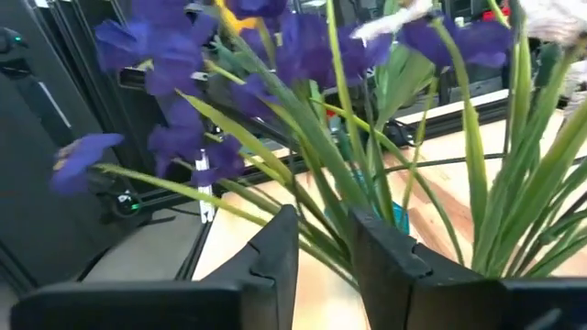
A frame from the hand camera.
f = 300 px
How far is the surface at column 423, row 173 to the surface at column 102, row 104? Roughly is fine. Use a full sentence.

The real-world distance between the surface at column 423, row 173 and the surface at column 102, row 104 is approximately 9 ft.

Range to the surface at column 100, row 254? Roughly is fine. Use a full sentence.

In this image, the depth of the surface at column 100, row 254 is roughly 7 ft.

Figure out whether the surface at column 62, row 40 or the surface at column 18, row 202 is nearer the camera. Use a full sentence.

Between the surface at column 18, row 202 and the surface at column 62, row 40, the one more in the foreground is the surface at column 18, row 202.

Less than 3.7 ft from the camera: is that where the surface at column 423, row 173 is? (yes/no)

Yes.

